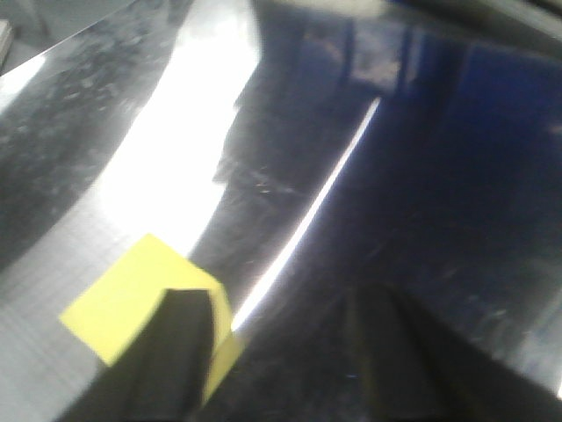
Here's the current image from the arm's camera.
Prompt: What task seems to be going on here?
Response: The gripper seems to be reaching to pick up or put down a yellow block.

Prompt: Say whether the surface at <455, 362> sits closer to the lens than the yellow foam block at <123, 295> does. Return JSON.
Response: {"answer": true}

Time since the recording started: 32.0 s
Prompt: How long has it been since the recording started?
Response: It has been 32.0 seconds since the recording started.

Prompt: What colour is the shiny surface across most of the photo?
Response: Black or very dark

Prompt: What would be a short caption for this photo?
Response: Gripper near a yellow block

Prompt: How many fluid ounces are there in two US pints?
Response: There are 32 US fluid ounces in two US pints.

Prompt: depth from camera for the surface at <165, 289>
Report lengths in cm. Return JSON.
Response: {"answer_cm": 19.7}

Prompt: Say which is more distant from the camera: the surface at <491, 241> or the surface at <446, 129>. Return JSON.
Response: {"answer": "surface at <446, 129>"}

